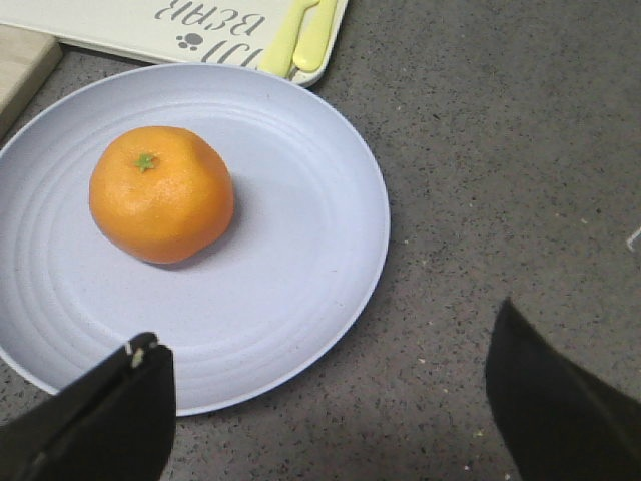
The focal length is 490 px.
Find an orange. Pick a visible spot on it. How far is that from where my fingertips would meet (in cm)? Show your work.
Where the fingertips would meet: at (329, 364), depth ≈ 11.7 cm
Orange: at (161, 190), depth ≈ 24.4 cm
Forward = object depth - fingertip depth = 24.4 - 11.7 = 12.7 cm
Right of the fingertips ≈ -8.0 cm
Down from the fingertips ≈ -5.1 cm
Straight-line distance = √(forward² + right² + down²) = √(12.7² + (-8.0)² + (-5.1)²) = 15.9 cm
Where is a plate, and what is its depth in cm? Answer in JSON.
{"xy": [245, 313], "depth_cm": 27.6}
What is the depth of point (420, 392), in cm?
25.9
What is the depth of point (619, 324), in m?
0.287
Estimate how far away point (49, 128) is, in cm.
30.3
